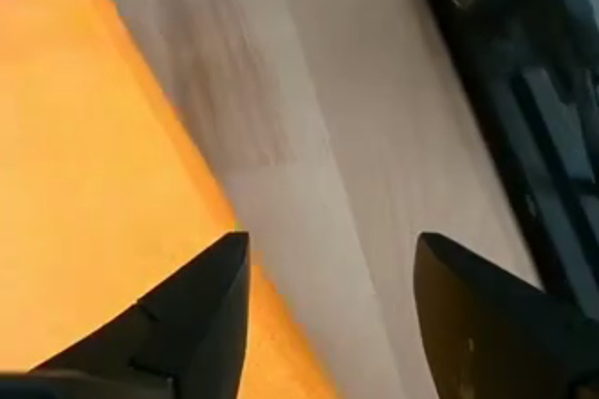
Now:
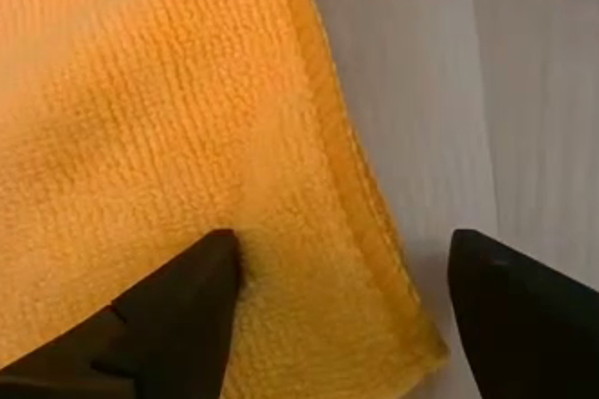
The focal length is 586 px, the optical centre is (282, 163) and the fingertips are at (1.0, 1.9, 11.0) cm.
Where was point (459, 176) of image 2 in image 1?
[348, 297]
